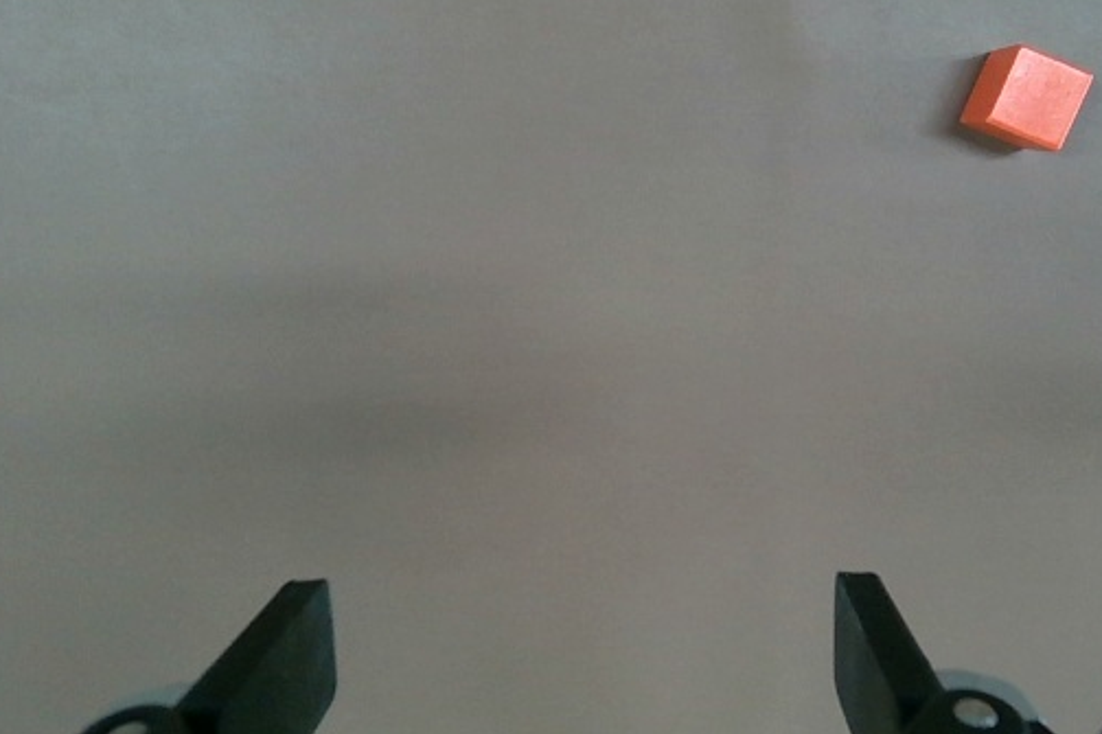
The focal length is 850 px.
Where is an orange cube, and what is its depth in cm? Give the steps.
Location: (1026, 95)
Edge pixels: (977, 78), (1074, 117)
Size in pixels = √((1074 - 977)² + (117 - 78)²) = 105 px
Real size ≈ 6.1 cm
Depth = focal length × real size / size in pixels = 850 × 6.1 / 105 = 49.4 cm
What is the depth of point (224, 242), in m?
0.562
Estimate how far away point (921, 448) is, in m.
0.581
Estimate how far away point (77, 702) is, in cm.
62.1
